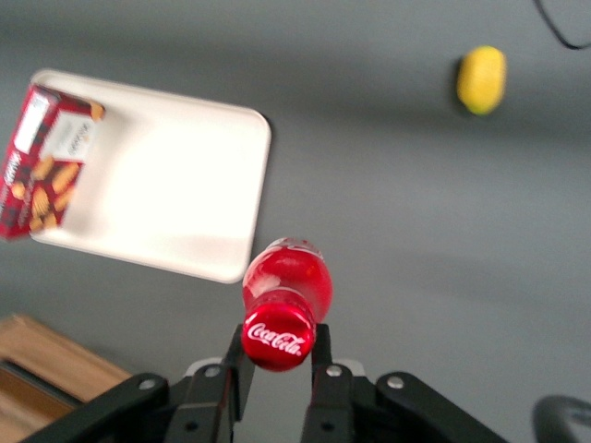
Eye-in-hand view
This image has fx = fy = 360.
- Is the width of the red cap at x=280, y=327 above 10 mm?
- yes
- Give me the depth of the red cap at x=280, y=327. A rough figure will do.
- Roughly 12 cm from the viewpoint.
